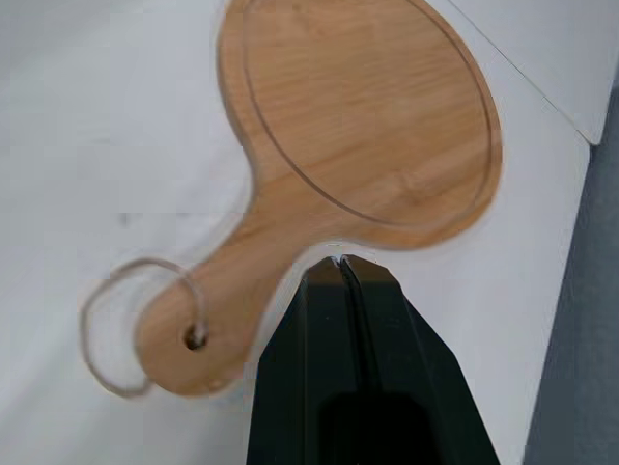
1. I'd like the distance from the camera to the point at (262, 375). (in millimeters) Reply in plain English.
The distance from the camera to the point at (262, 375) is 63 mm.
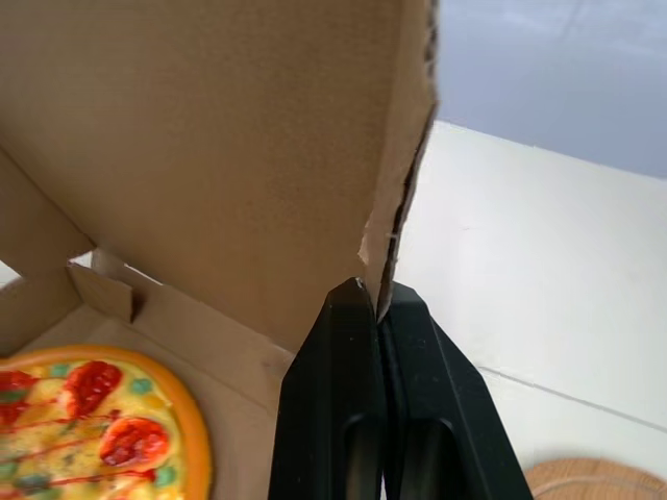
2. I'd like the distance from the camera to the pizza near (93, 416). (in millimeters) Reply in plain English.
The distance from the camera to the pizza near (93, 416) is 225 mm.
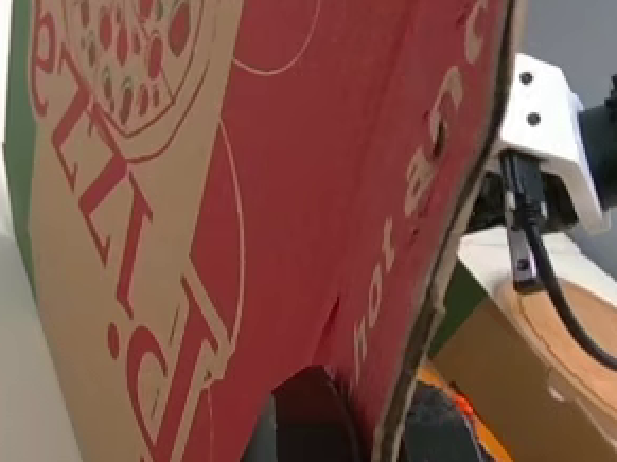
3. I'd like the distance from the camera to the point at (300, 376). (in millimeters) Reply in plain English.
The distance from the camera to the point at (300, 376) is 89 mm.
